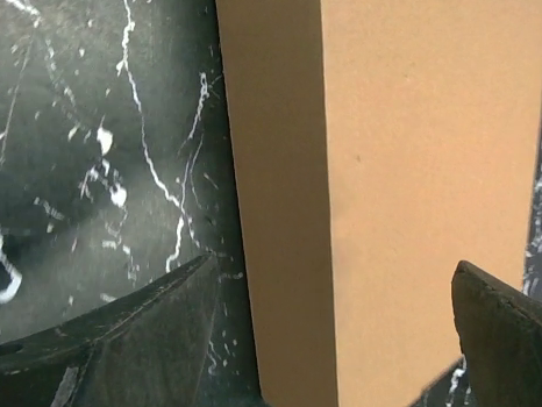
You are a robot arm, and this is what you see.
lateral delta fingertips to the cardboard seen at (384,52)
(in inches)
Right: 0.7 inches.
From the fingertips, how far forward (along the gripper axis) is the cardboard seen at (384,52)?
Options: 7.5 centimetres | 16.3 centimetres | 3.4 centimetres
7.5 centimetres
